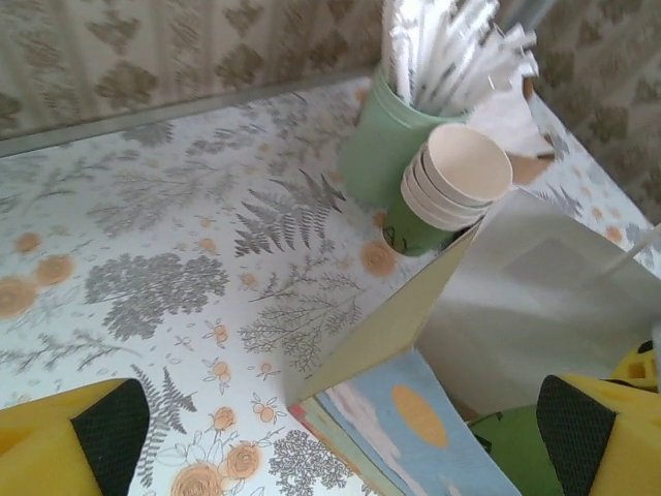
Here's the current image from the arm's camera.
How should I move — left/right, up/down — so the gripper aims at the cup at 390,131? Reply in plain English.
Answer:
The horizontal and vertical correction to target the cup at 390,131 is 2.2 inches right and 0.0 inches up.
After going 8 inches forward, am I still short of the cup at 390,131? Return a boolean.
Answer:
true
